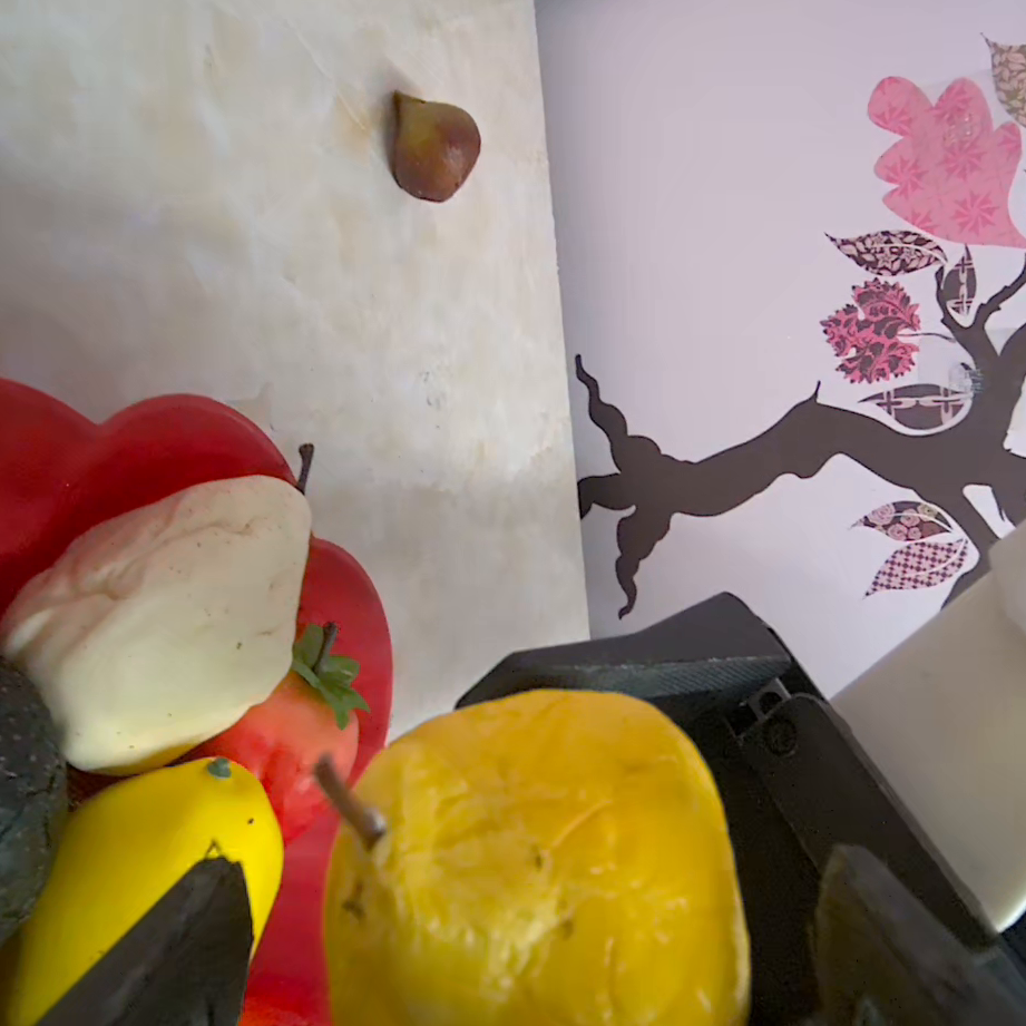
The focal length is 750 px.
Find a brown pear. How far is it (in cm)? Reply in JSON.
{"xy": [437, 145], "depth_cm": 41.7}
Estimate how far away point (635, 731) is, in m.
0.10
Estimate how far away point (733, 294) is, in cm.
71.3
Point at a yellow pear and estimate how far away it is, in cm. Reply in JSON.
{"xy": [533, 929], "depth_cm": 8.1}
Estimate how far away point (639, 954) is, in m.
0.08
